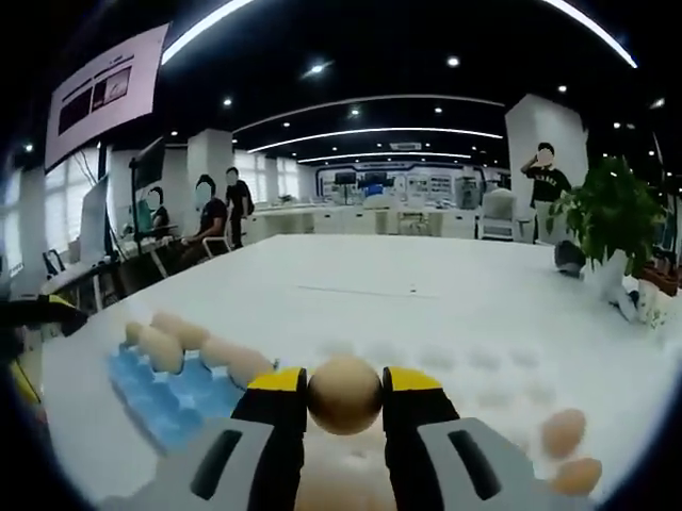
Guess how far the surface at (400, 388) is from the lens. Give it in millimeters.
~82 millimeters
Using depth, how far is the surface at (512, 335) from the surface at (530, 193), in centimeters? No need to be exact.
~338 centimeters
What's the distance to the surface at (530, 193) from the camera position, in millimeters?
~2307 millimeters
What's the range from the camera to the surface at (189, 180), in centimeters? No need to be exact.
~343 centimeters
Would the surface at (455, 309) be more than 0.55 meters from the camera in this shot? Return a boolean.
false
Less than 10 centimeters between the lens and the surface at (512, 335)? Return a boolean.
false
